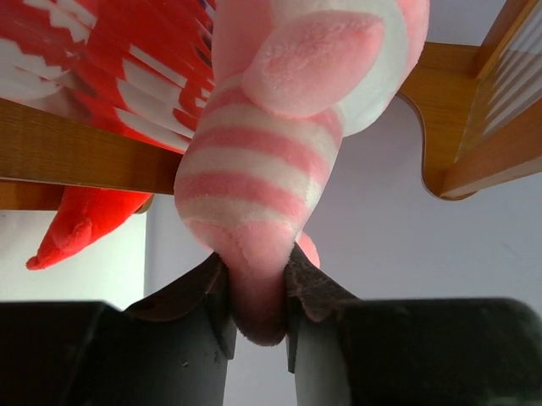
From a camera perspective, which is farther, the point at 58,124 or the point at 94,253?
the point at 94,253

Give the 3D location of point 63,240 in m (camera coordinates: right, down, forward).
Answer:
(-0.135, 0.021, 0.210)

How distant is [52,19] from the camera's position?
0.12 m

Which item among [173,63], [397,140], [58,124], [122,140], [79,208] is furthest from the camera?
[397,140]

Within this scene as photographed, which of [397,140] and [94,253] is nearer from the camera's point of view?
[397,140]

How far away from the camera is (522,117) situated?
11.2 cm

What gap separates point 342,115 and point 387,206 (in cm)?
15.7

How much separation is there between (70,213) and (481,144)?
0.24 meters

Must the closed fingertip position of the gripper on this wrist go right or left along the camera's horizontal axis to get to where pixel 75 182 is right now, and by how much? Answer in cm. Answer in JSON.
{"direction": "left", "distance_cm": 5.5}

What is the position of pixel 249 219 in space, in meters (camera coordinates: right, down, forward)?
(-0.008, 0.004, 0.107)

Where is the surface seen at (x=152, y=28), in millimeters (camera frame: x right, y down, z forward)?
(-64, -95, 173)

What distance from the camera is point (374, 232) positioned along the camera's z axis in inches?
10.93

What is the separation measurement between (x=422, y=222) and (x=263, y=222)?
0.20 meters

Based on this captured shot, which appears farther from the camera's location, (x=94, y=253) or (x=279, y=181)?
(x=94, y=253)

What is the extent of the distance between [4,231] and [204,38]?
0.20 m

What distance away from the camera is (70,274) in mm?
299

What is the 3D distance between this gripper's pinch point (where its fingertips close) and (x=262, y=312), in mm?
46

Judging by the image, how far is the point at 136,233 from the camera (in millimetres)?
367

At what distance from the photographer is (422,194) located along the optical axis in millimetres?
258

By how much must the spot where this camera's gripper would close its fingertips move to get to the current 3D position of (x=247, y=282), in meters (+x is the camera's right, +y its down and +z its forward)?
(-0.002, 0.008, -0.043)

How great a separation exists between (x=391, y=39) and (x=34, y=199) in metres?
0.24

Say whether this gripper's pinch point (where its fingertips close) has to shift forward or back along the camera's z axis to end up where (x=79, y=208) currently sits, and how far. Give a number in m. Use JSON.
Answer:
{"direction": "forward", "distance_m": 0.067}

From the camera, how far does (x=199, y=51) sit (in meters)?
0.20

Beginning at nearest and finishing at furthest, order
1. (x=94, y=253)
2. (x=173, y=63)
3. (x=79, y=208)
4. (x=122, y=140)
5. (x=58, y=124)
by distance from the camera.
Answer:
(x=58, y=124) < (x=122, y=140) < (x=173, y=63) < (x=79, y=208) < (x=94, y=253)

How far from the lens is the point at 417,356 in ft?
0.12

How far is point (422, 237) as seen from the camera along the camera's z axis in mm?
264

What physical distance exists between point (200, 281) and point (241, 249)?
0.02 m
